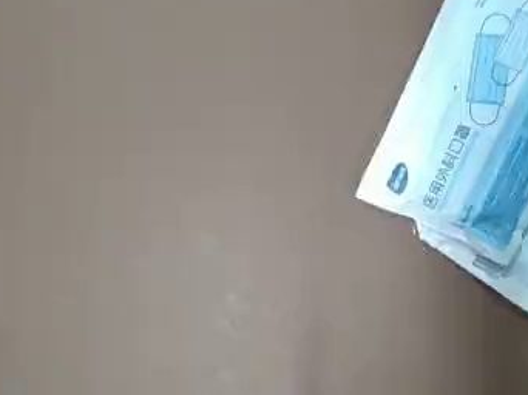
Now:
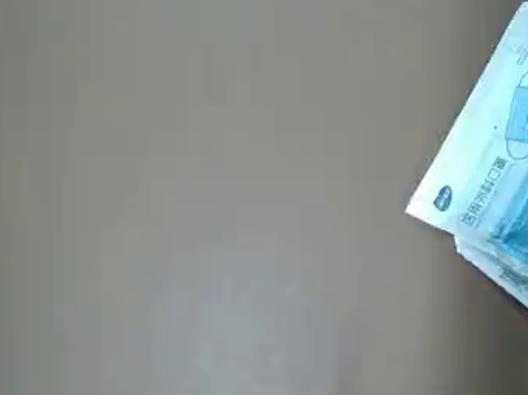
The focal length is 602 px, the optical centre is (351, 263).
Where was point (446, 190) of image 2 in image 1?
[401, 168]
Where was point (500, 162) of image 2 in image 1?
[463, 130]
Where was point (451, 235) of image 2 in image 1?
[412, 220]
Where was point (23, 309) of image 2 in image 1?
out of view
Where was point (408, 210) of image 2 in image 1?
[358, 195]
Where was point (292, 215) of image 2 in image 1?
[224, 211]
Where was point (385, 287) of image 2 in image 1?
[340, 286]
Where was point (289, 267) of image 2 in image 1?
[227, 272]
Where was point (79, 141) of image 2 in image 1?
out of view
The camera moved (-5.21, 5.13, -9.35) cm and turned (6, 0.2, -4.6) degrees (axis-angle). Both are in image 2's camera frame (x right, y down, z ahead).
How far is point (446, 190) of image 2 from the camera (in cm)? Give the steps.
Same point in image 1: (401, 168)
Lens distortion: small
Without the rotation = (401, 168) rotated by (-6, -0.2, 4.6) degrees = (403, 236)
Parallax in y = 236 - 190 = 46 px
Pixels from centre = 236 - 263 = -27 px
Depth = (focal length * move down - pixels from centre * move ahead) / parallax = (602 * 5.13 - (-27) * (-9.35)) / 46 = (3088.26 - 252.45) / 46 = 2835.81 / 46 = 61.6 cm
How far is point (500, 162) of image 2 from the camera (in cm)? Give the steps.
Same point in image 1: (463, 130)
Lens distortion: small
Without the rotation = (463, 130) rotated by (-6, -0.2, 4.6) degrees = (467, 204)
Parallax in y = 204 - 162 = 42 px
Pixels from centre = 204 - 263 = -59 px
Depth = (focal length * move down - pixels from centre * move ahead) / parallax = (602 * 5.13 - (-59) * (-9.35)) / 42 = (3088.26 - 551.65) / 42 = 2536.61 / 42 = 60.4 cm
